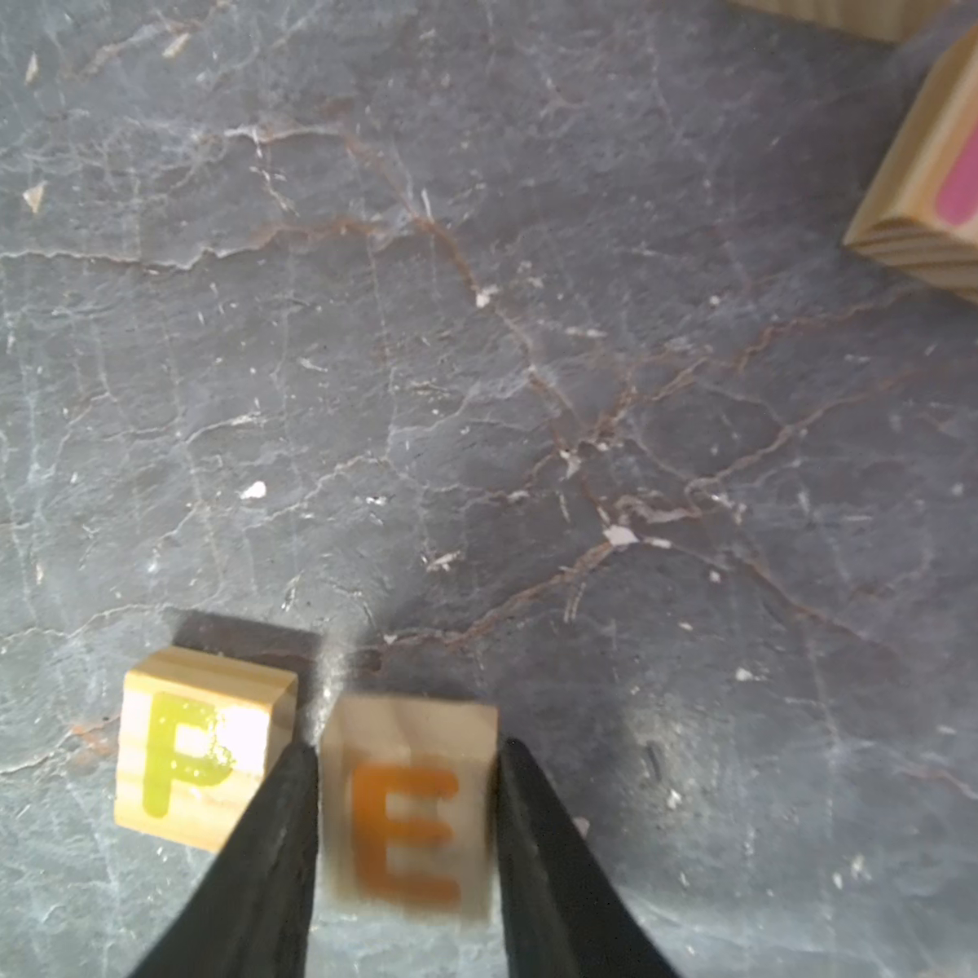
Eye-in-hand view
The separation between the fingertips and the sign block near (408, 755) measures 0.005 metres.
